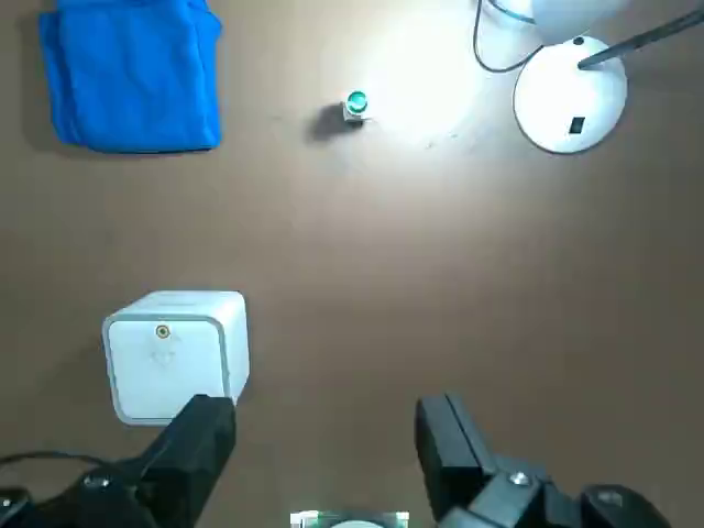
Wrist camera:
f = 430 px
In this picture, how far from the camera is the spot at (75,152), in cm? About 57.0 centimetres.
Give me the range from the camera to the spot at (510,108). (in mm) About 550 millimetres.
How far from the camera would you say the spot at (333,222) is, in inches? About 23.2 inches.
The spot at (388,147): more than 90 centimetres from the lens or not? No.
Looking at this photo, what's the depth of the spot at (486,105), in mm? About 549 millimetres.
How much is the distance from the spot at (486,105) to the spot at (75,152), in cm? About 55.2 centimetres.
